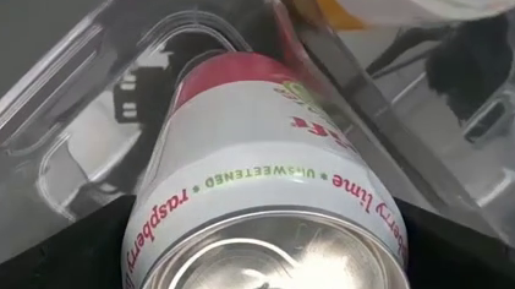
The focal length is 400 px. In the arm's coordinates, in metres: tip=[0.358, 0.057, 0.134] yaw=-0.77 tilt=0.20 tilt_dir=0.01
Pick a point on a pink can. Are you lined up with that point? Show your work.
Pink can: at (269, 255)
Where the gripper would land: (265, 218)
Gap right in the image ≈ -0.006 m
Gap up in the image ≈ 0.003 m
Image right, in the arm's axes = (cos(yaw), sin(yaw)) = (cos(-0.77), sin(-0.77)) = (0.718, -0.696)
Image up, in the arm's axes = (-sin(yaw), cos(yaw)) = (0.696, 0.718)
Move = gap right · image right + gap up · image up = -0.006 · (0.718, -0.696) + 0.003 · (0.696, 0.718) = (-0.002, 0.006) m
Goal = tip + move = (0.358, 0.057) + (-0.002, 0.006) = (0.356, 0.063) m
Distance to move = √((-0.002)² + 0.006²) = 0.006 m
Lined up (within 0.02 m)? 0.006 < 0.02, so yes
